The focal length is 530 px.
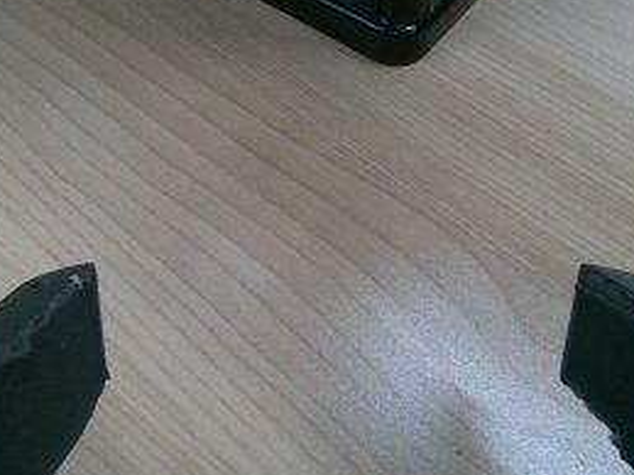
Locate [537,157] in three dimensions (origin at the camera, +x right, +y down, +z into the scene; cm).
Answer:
(6.7, -2.4, 16.8)

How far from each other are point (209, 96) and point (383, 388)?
0.363ft

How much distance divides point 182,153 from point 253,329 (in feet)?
0.210

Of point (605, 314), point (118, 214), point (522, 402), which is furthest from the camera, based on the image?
point (118, 214)

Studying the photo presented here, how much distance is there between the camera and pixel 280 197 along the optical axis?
0.162 metres

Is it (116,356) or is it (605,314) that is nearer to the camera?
(605,314)

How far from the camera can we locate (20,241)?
0.510ft

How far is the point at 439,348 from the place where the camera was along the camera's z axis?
0.140 m

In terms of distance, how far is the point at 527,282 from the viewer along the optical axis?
0.488ft

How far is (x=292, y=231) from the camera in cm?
15.6

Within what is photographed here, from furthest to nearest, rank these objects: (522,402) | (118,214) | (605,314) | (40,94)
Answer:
(40,94)
(118,214)
(522,402)
(605,314)

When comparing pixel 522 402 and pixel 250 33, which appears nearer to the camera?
pixel 522 402

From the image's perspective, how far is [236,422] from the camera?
0.431 ft

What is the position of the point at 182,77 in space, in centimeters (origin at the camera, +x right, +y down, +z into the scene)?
(-4.7, -5.6, 18.5)

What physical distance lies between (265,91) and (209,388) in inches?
3.93

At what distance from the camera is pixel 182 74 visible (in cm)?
18.5

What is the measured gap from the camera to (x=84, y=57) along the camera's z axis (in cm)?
19.0

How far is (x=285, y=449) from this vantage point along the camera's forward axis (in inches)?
5.07

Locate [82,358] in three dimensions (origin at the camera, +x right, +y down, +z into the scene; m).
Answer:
(-0.038, 0.019, 0.083)

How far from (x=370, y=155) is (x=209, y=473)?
0.337ft

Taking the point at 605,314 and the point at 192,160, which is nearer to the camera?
the point at 605,314

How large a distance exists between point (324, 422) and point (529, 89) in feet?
0.414

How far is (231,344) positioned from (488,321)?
0.069 meters
